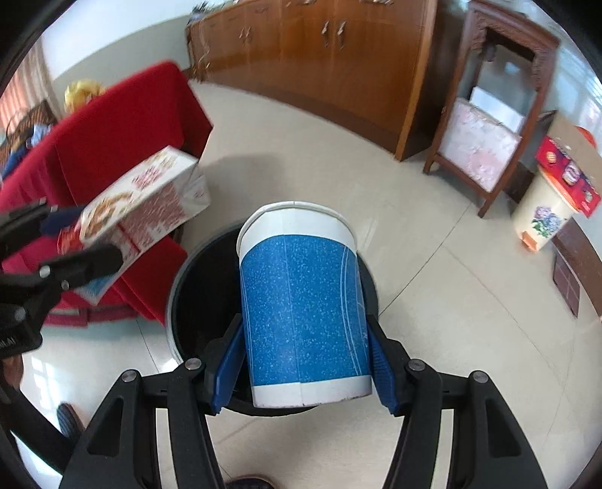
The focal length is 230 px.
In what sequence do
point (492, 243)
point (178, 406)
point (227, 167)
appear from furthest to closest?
point (227, 167) > point (492, 243) > point (178, 406)

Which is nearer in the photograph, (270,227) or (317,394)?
(317,394)

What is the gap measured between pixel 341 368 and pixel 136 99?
48.9 centimetres

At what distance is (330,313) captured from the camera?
87mm

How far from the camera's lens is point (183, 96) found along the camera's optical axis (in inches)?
18.55

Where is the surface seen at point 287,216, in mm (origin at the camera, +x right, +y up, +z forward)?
(-7, 19, 102)

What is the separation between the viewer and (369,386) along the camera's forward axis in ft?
0.276

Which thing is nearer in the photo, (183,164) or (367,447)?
(183,164)

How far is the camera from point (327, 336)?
8.2 cm

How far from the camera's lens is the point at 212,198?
68.5 centimetres

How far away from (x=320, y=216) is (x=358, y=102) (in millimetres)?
948

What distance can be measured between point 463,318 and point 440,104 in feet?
2.768

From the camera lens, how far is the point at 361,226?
0.619 m

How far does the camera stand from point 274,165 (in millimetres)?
774

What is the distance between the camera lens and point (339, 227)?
0.360 feet

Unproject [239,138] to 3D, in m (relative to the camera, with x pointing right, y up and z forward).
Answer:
(-0.287, 0.536, 0.903)
